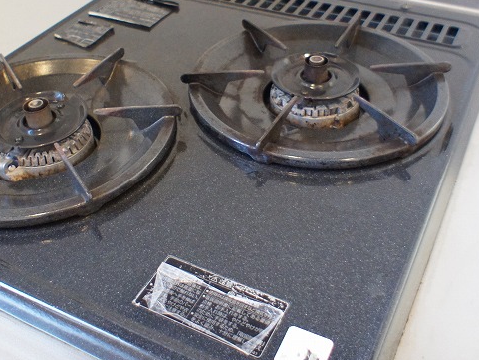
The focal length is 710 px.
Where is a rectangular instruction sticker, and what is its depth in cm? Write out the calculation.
Location: (212, 305)
Edge pixels: (148, 282), (274, 328)
Span in the image = √((274 − 148)² + (328 − 282)²) = 134 px
Actual span ≈ 8.2 cm
Depth = focal length × actual span ÷ span in the image = 710 × 8.2 ÷ 134 = 43.4 cm
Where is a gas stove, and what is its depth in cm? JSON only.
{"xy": [196, 188], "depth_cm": 51.2}
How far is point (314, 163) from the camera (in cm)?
51.3
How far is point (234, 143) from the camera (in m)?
0.530
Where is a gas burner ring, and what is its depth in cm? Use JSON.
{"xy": [45, 156], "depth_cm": 51.9}
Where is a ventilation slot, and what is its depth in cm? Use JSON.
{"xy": [308, 7], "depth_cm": 73.2}
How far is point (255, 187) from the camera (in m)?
0.511
